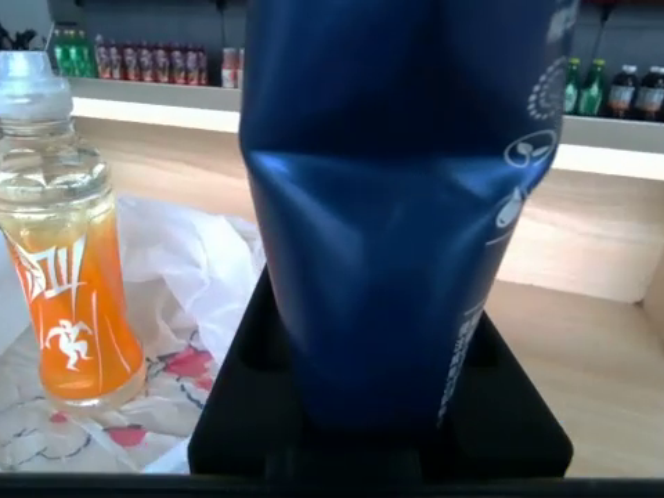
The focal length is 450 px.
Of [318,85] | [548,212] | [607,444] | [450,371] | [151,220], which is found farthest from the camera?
[548,212]

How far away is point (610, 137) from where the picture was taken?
1.208 ft

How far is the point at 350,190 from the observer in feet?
0.155

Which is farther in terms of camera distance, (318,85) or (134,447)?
(134,447)

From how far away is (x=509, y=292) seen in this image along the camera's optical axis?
50.4 cm

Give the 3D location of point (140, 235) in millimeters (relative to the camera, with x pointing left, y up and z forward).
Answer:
(167, 11, 394)

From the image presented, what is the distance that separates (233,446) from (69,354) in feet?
0.922

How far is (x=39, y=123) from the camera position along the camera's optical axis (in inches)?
9.65

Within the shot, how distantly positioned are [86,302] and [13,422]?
0.361 ft

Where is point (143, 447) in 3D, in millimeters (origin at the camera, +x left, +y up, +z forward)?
(125, -132, 298)

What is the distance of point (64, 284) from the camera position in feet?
0.899

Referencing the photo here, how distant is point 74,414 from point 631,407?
419 millimetres

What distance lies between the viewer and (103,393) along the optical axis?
31.5 centimetres

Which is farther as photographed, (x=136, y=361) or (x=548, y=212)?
(x=548, y=212)

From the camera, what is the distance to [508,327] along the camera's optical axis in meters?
0.447

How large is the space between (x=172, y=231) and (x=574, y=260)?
16.13 inches

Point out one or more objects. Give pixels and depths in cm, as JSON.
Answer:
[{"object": "tube", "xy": [399, 208], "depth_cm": 4.8}]

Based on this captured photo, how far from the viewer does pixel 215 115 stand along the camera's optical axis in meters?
0.415
